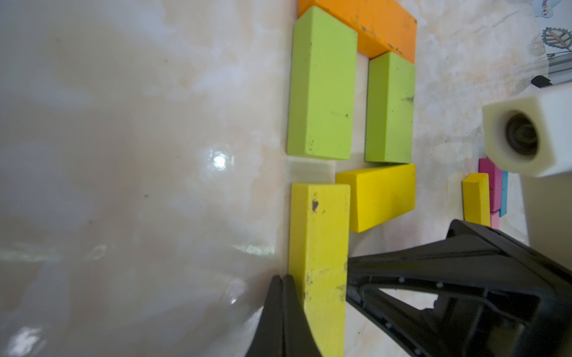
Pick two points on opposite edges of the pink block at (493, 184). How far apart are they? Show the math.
True size ≈ 6.2 cm
Edge pixels: (486, 158), (500, 206)
Apparent size = √((500 - 486)² + (206 - 158)²) = 50 px
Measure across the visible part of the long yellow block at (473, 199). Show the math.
True size ≈ 2.7 cm
Edge pixels: (463, 200), (489, 199)
Apparent size = √((489 - 463)² + (200 - 199)²) = 26 px
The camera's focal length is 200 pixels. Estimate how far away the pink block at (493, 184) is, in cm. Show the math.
Depth = focal length · true size / apparent size = 200 · 6.2 / 50 = 24.8 cm
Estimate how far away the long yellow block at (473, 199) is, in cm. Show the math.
Depth = focal length · true size / apparent size = 200 · 2.7 / 26 = 20.8 cm
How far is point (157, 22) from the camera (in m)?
0.068
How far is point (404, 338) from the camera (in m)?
0.106
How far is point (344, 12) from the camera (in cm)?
9.5
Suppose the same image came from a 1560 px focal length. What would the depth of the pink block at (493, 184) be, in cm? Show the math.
Depth = focal length · true size / apparent size = 1560 · 6.2 / 50 = 193.4 cm
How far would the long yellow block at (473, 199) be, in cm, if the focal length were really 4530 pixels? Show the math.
Depth = focal length · true size / apparent size = 4530 · 2.7 / 26 = 470.4 cm
